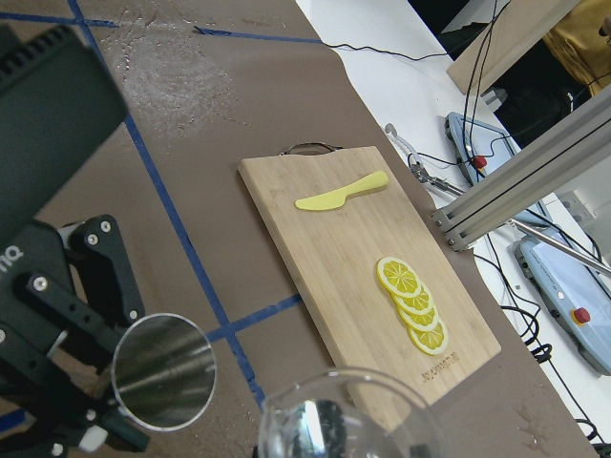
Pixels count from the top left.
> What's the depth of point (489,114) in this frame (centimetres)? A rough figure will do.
Roughly 125 centimetres
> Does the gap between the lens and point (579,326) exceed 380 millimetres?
Yes
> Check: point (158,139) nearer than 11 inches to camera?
No
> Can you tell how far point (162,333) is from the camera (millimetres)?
Roughly 204 millimetres
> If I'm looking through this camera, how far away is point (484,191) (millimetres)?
Roughly 585 millimetres
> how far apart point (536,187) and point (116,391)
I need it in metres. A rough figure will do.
Roughly 0.51 metres
